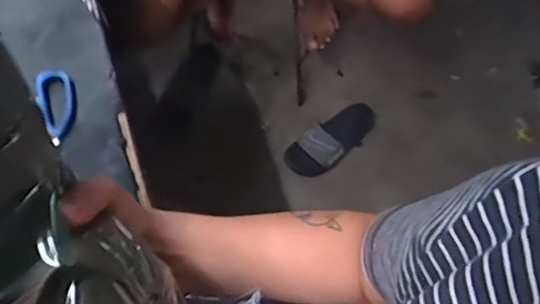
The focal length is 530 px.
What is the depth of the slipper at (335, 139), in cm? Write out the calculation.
Edges: (292, 171), (370, 107)
Real size across the line of sight ≈ 26.1 cm
Size in pixels = √((370 - 292)² + (171 - 107)²) = 101 px
Depth = focal length × real size / size in pixels = 530 × 26.1 / 101 = 137.0 cm
